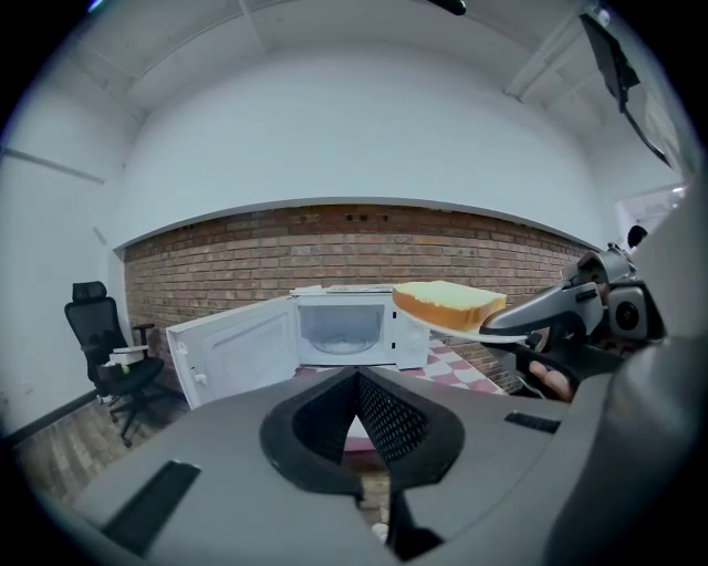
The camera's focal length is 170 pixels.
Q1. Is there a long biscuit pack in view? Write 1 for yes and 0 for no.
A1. 0

